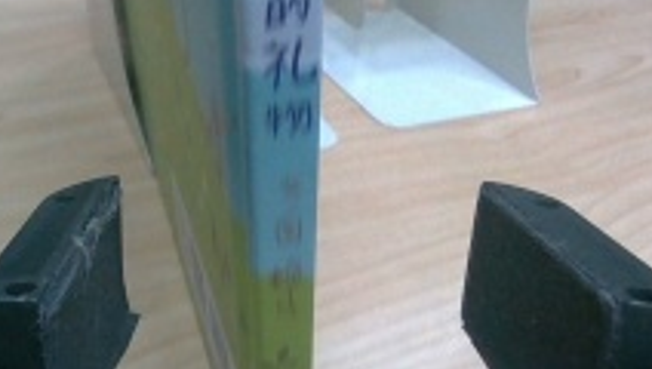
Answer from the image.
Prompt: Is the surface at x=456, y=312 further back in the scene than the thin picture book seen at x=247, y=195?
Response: Yes.

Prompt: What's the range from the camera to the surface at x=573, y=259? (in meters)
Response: About 0.084 meters.

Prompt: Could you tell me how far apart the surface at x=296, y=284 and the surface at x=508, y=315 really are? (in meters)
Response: My estimate is 0.030 meters.

